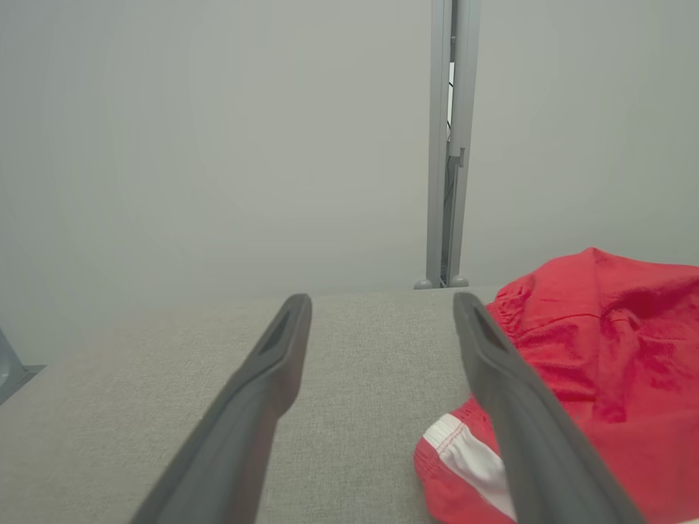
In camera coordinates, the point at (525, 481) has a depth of 2.2 in.
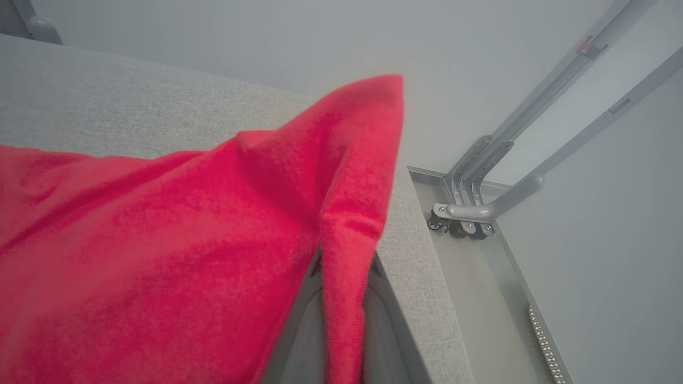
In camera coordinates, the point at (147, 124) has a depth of 8.5 in.
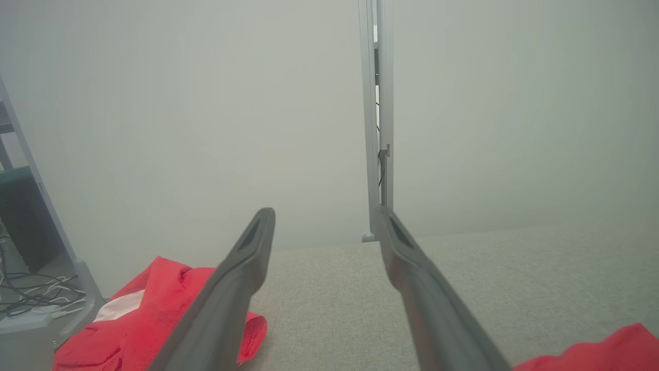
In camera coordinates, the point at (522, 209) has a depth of 29.0 in.
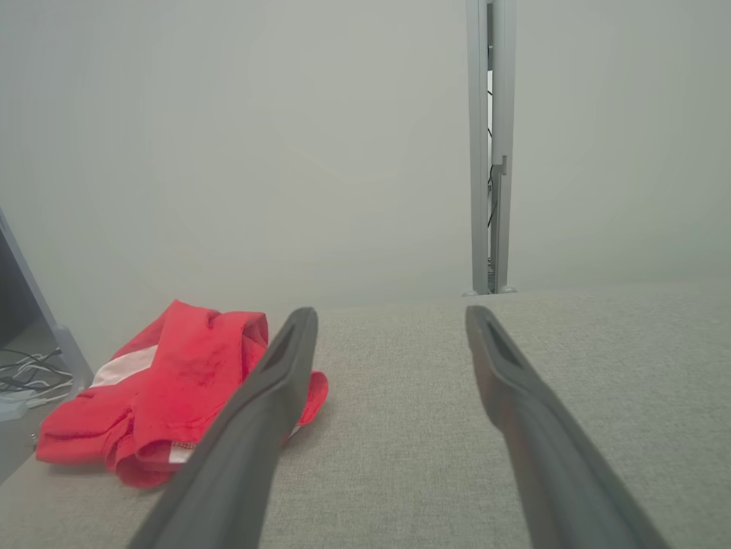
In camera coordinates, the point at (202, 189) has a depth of 28.9 in.
